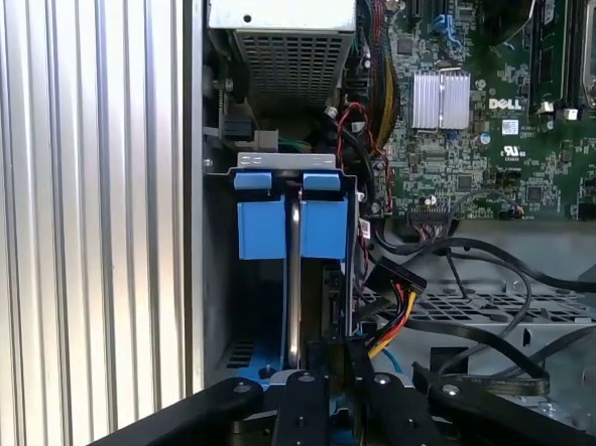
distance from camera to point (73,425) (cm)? 33.2
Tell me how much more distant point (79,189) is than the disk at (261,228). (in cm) 14.5
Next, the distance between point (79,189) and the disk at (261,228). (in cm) 21.9
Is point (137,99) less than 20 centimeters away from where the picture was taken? no
